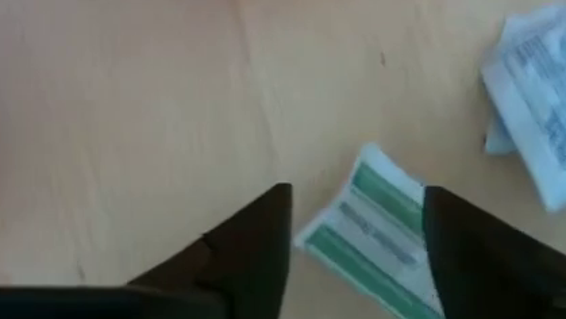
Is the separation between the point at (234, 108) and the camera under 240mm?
yes
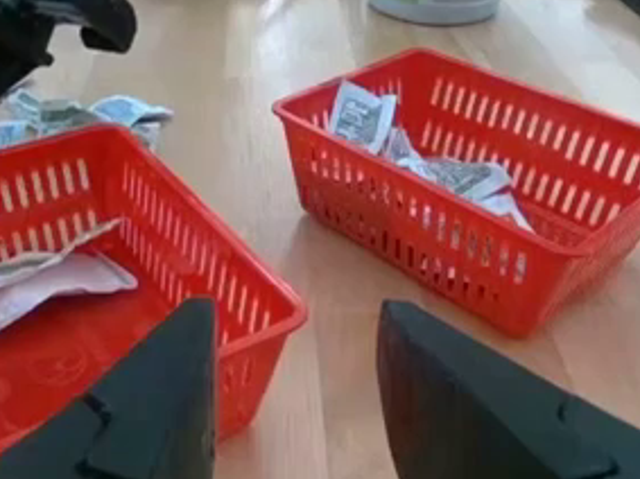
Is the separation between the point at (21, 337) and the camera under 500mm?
yes
